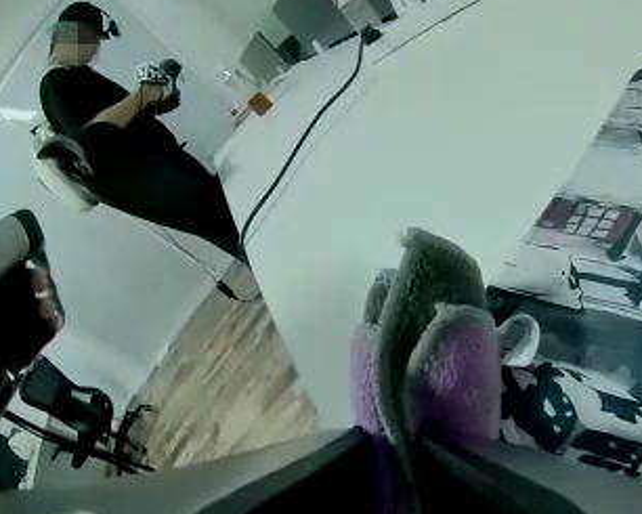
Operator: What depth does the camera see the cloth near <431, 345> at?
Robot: About 9.8 cm
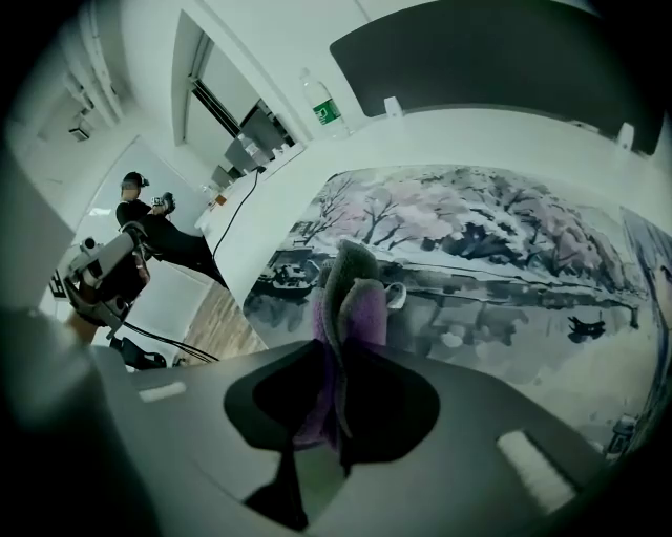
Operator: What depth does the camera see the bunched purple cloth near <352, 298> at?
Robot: About 10.4 cm
